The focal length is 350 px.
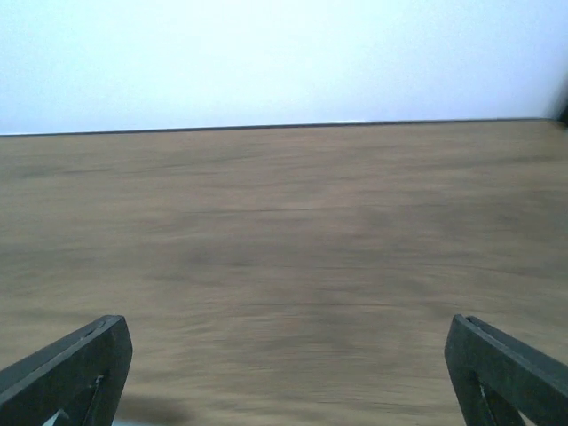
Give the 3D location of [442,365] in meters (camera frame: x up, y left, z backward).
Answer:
(-0.119, -0.126, -0.269)

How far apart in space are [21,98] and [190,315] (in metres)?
0.452

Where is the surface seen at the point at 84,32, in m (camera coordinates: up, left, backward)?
(0.234, 0.256, -0.444)

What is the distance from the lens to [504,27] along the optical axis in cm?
44.4

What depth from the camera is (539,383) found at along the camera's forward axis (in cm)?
6.5

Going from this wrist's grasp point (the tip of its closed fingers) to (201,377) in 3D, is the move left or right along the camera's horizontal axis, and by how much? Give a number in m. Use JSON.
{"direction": "left", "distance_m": 0.065}

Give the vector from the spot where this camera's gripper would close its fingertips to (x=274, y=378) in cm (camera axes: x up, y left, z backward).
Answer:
(-9.4, 0.7, -17.3)

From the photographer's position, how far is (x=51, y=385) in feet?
0.225

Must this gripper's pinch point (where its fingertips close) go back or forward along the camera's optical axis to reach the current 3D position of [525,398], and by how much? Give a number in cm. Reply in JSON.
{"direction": "back", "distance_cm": 2.6}

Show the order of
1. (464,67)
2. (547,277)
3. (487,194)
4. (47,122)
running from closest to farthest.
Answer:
(547,277) < (487,194) < (464,67) < (47,122)

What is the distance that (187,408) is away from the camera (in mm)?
256

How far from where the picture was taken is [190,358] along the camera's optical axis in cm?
28.2

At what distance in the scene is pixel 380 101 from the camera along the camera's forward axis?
1.695 ft

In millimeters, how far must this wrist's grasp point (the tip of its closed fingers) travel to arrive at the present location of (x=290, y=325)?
213

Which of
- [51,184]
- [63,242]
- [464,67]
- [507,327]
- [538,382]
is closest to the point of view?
[538,382]

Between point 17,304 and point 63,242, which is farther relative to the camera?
point 63,242

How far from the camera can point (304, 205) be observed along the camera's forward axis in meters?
0.402

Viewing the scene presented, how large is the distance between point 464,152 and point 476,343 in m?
0.438

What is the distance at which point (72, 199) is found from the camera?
426 mm

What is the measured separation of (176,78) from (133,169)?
14.3cm

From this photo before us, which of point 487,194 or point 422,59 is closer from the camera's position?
point 487,194

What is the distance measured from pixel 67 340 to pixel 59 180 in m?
0.453

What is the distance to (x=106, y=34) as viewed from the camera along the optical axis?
445 mm

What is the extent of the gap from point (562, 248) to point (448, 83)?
0.273m

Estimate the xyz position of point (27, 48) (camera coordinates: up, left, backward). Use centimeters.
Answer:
(22.0, 34.0, -45.8)

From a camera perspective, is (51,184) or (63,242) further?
(51,184)

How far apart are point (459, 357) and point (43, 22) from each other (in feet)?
1.853
